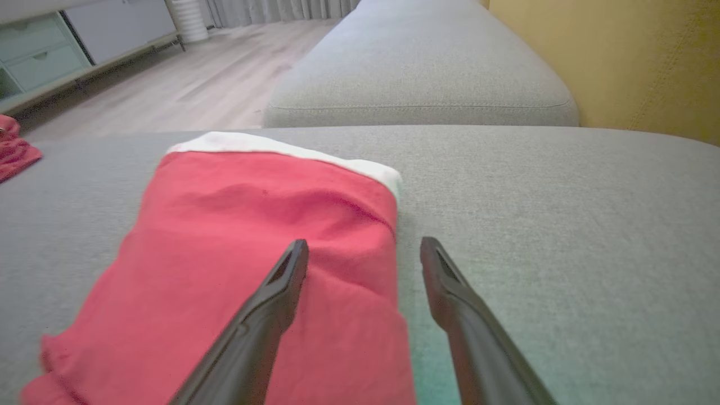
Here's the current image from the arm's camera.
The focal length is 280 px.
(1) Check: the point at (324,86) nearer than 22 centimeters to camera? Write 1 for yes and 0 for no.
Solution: 0
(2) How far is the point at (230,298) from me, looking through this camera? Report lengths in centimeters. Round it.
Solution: 11 centimeters.
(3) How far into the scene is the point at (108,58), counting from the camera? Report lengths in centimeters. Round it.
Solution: 180 centimeters.
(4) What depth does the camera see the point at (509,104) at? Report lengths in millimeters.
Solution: 422 millimeters.
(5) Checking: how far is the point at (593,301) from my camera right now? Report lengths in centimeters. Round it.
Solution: 14 centimeters.
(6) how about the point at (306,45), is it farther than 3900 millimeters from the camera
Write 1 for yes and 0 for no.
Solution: 0
